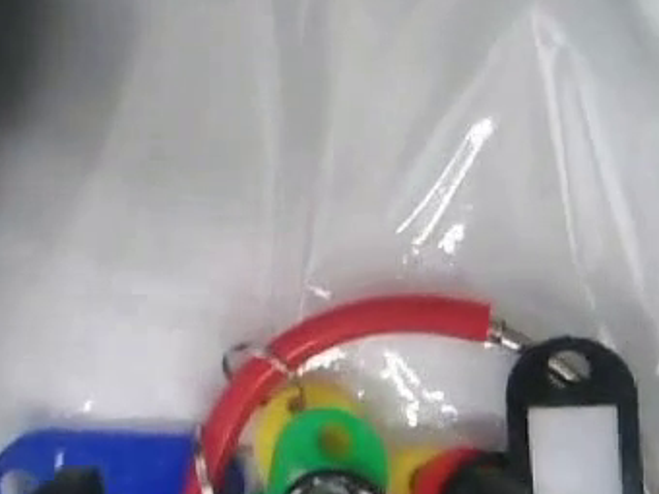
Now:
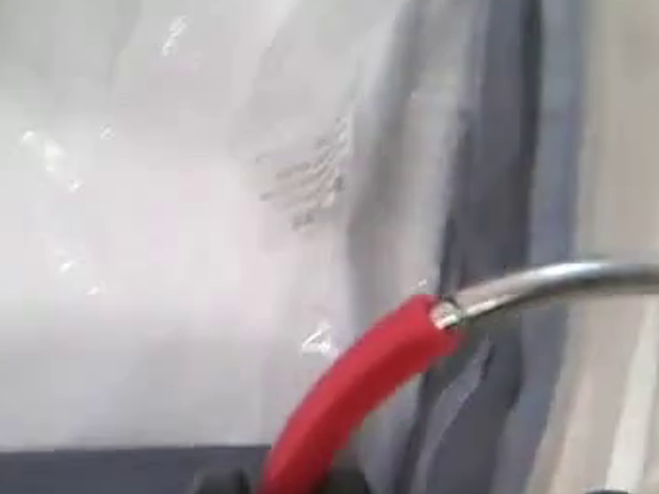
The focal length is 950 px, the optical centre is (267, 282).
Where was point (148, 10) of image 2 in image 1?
[338, 211]
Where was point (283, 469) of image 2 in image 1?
moved
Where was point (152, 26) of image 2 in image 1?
[346, 242]
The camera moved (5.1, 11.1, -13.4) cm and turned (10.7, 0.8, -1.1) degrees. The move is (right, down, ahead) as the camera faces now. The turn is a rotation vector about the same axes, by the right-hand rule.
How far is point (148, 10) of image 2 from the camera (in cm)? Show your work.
In image 1: (338, 211)
Lens distortion: small
Corrected for the turn = (338, 211) rotated by (-10.7, -0.8, 1.1) degrees = (325, 390)
Disparity in y = 390 - 10 = 380 px
Pixels from centre = 390 - 282 = 108 px
Depth = (focal length × move down - pixels from centre × move ahead) / disparity = (950 × 11.1 - 108 × (-13.4)) / 380 = (10545 - (-1447.2)) / 380 = 11992.2 / 380 = 31.6 cm
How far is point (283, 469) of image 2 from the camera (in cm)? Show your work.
In image 1: it moved, so can't triangulate
Depth ≈ 10.8 cm
